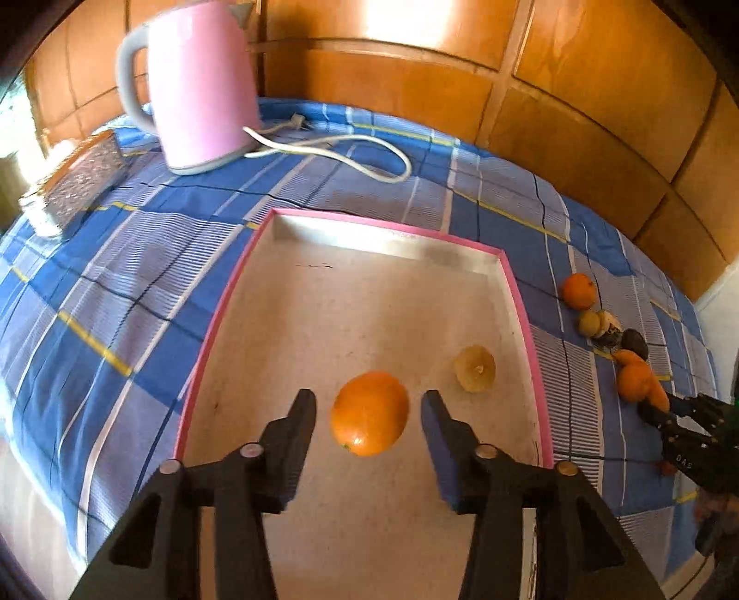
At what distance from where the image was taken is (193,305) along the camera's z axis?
0.578 ft

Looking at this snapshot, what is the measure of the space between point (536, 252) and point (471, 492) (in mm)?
293

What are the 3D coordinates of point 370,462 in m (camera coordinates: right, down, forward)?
(0.002, 0.075, 0.138)

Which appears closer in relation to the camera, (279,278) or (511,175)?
(279,278)

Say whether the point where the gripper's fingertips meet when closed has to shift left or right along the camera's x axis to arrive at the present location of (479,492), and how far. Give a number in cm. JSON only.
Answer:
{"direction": "right", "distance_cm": 3.1}

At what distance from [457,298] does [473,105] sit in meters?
0.341

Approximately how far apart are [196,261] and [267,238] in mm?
71

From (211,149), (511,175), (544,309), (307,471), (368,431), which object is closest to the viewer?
(368,431)

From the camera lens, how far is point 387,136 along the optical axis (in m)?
0.372

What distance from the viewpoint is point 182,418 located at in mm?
107

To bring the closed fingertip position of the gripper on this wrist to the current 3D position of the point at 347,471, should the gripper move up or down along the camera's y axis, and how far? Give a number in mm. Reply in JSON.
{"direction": "down", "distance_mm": 43}

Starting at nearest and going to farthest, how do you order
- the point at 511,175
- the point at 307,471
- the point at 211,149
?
the point at 307,471
the point at 211,149
the point at 511,175

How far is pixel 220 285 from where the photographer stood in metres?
0.188

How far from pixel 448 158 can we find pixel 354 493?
41.4cm

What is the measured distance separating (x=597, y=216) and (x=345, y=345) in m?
0.482

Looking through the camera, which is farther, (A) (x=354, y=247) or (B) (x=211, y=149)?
(B) (x=211, y=149)

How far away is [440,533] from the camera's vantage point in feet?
0.388

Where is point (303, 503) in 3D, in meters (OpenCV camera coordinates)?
(-0.032, 0.093, 0.120)

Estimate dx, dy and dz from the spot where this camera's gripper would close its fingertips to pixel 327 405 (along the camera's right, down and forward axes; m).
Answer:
(-0.021, 0.012, 0.022)

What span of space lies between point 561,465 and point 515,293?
0.149 meters

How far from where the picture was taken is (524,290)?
0.770 feet

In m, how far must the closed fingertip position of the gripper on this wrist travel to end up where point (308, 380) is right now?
0.043

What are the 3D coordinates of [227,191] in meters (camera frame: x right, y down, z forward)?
(-0.149, -0.139, 0.255)

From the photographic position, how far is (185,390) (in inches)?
5.71

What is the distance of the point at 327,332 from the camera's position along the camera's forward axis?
0.177 meters

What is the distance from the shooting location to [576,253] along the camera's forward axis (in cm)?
28.6

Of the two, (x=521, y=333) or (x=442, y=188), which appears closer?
(x=521, y=333)
